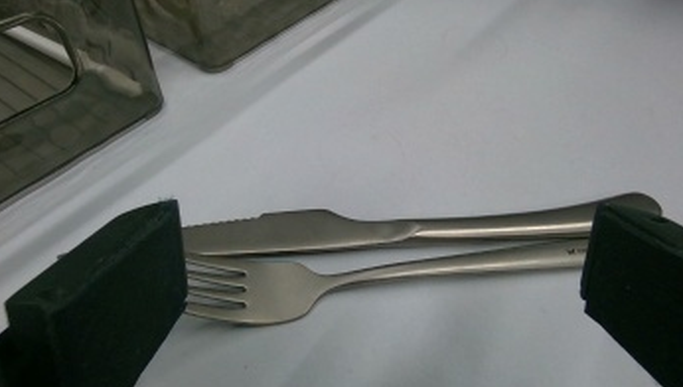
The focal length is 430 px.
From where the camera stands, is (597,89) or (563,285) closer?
(563,285)

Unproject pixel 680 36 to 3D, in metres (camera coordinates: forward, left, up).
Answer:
(0.279, -0.225, 0.104)

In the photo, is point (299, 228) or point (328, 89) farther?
point (328, 89)

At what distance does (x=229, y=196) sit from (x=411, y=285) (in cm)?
8.2

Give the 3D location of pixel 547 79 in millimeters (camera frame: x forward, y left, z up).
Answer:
(241, -118, 65)

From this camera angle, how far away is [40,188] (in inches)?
6.93

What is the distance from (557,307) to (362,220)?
0.078 metres

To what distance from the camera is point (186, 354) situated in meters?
0.136

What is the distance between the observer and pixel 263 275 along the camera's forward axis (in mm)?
152

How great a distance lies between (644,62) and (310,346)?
0.860ft

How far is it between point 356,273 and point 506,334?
0.181 ft

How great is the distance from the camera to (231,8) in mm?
215

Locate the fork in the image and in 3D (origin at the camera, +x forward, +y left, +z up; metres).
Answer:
(263, 289), at (0.149, 0.027, -0.033)

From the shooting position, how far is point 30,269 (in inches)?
6.03

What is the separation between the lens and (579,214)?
17.6 centimetres

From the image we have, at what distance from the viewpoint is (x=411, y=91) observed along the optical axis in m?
0.229

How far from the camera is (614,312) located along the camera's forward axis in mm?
79

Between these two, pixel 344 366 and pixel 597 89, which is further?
pixel 597 89
